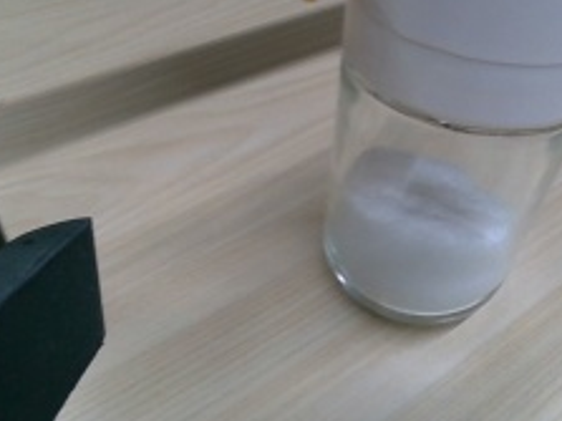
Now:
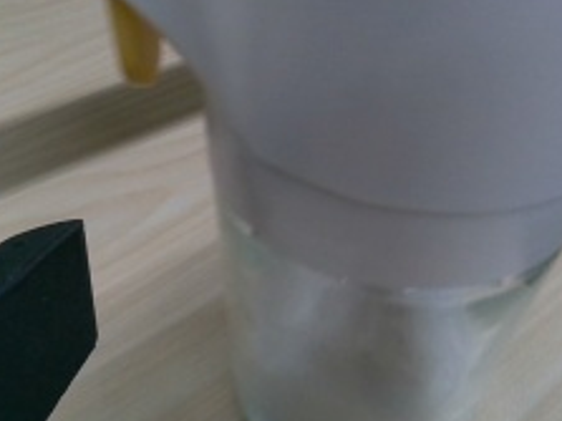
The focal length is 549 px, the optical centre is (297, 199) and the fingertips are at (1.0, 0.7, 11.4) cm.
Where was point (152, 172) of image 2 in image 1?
[239, 113]
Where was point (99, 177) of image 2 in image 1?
[195, 116]
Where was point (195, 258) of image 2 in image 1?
[280, 177]
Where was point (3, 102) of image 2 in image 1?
[106, 56]
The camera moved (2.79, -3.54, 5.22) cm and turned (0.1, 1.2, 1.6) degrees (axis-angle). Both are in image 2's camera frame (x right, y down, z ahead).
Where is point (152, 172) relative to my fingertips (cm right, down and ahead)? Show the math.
Match in image 1: (239, 113)
Lens distortion: small
Without the rotation = (239, 113) rotated by (-0.1, -1.2, -1.6) degrees = (225, 116)
Parallax in x = 225 - 152 = 73 px
Pixels from centre = 225 - 297 = -72 px
Depth = (focal length × move right - pixels from centre × move ahead) / parallax = (549 × 2.79 - (-72) × 5.22) / 73 = (1531.71 - (-375.84)) / 73 = 1907.55 / 73 = 26.1 cm
Right of the camera = (x - centre x) × depth / focal length = (152 - 297) × 26.1 / 549 = -6.9 cm
Down from the camera = (y - centre y) × depth / focal length = (172 - 199) × 26.1 / 549 = -1.3 cm
Offset = (right, down, depth) - fingertips = (-6.9, -1.3, 26.1) - (1.0, 0.7, 11.4) = (-7.9, -2.0, 14.7) cm
Is that point where the fingertips would close? no
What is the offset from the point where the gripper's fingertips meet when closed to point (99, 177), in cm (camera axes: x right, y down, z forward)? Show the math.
Match in image 1: (195, 116)
Lens distortion: small
Without the rotation = (195, 116) rotated by (-0.1, -1.2, -1.6) degrees = (181, 120)
Parallax in x = 181 - 99 = 82 px
Pixels from centre = 181 - 297 = -116 px
Depth = (focal length × move right - pixels from centre × move ahead) / parallax = (549 × 2.79 - (-116) × 5.22) / 82 = (1531.71 - (-605.52)) / 82 = 2137.23 / 82 = 26.1 cm
Right of the camera = (x - centre x) × depth / focal length = (99 - 297) × 26.1 / 549 = -9.4 cm
Down from the camera = (y - centre y) × depth / focal length = (177 - 199) × 26.1 / 549 = -1.0 cm
Offset = (right, down, depth) - fingertips = (-9.4, -1.0, 26.1) - (1.0, 0.7, 11.4) = (-10.4, -1.7, 14.7) cm
Is that point where the fingertips would close? no
